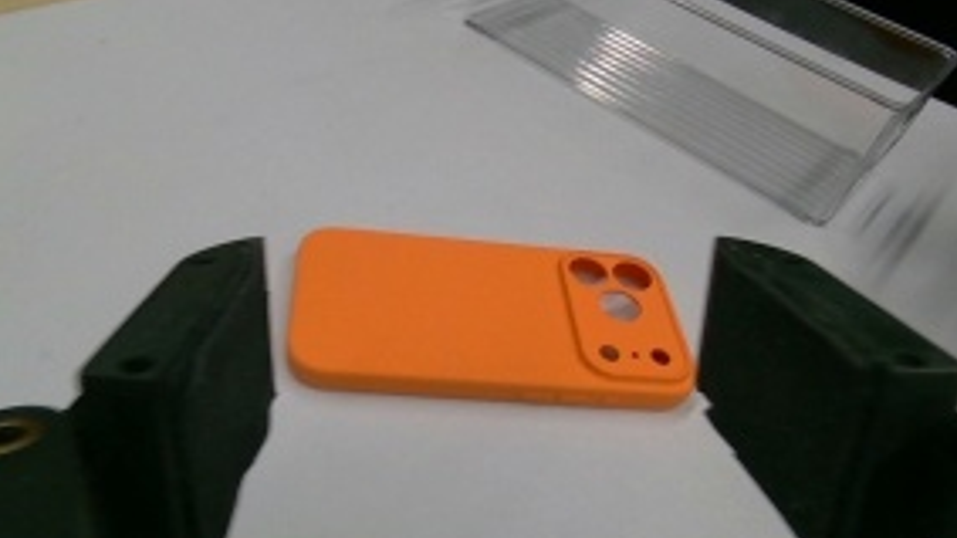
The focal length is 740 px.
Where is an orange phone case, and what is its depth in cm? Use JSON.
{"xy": [451, 316], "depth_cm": 27.7}
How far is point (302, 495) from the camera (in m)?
0.230
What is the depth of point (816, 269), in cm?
9.1
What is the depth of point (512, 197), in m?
0.355
